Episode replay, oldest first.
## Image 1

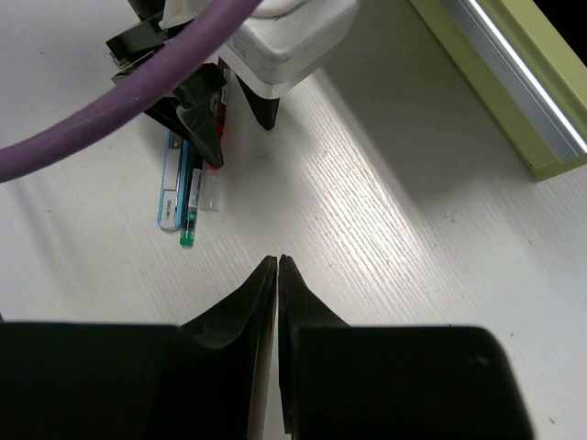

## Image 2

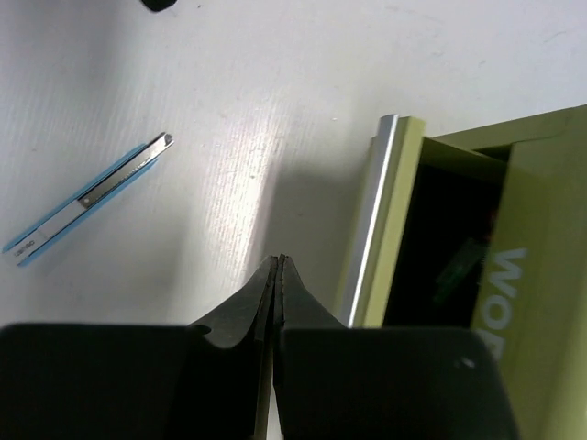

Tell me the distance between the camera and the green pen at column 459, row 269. Around 241 millimeters.
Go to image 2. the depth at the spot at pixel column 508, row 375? Around 173 millimeters.
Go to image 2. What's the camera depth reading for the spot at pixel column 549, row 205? Around 171 millimeters.
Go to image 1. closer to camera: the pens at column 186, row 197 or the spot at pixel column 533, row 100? The spot at pixel column 533, row 100.
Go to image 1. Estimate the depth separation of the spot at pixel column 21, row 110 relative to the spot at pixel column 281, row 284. Around 182 millimeters.
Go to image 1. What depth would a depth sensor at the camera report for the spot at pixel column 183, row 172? Around 275 millimeters.
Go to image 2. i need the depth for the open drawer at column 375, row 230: Around 185 millimeters.
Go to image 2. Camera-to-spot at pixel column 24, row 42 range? Around 246 millimeters.
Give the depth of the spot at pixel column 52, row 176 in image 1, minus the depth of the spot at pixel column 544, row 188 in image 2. 111 millimeters.
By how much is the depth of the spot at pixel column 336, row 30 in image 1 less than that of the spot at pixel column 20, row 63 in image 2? 130 millimeters.
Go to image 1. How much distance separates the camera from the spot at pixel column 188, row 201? Around 273 millimeters.
